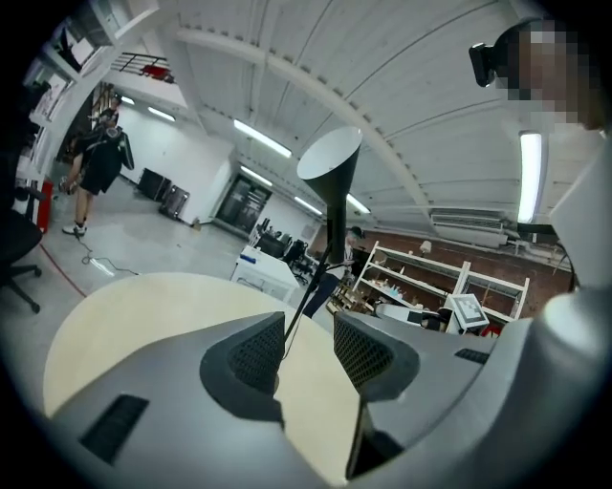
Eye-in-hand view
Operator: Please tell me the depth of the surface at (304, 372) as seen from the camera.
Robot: 37.0 centimeters
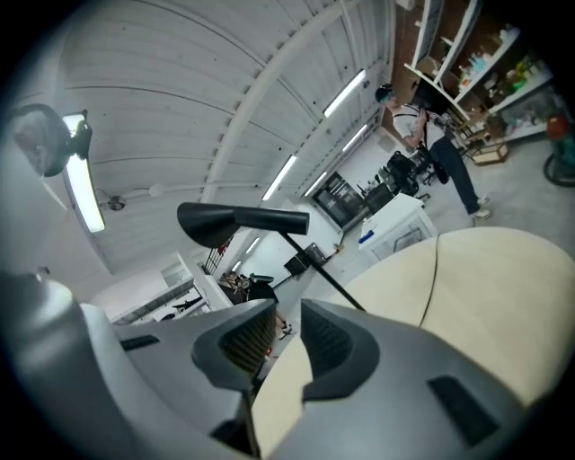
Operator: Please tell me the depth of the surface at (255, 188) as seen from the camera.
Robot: 313.2 centimeters
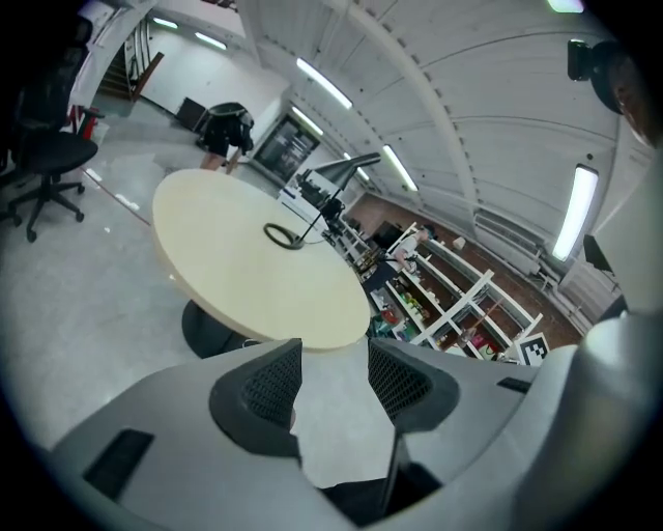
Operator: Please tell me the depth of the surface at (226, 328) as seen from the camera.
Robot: 81.2 centimeters
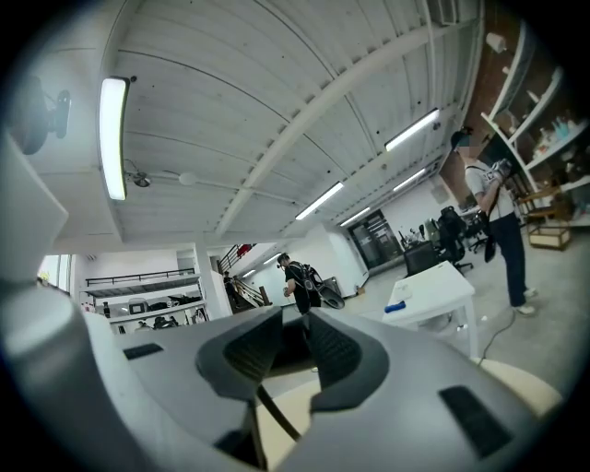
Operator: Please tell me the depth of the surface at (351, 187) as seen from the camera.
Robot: 337.9 centimeters
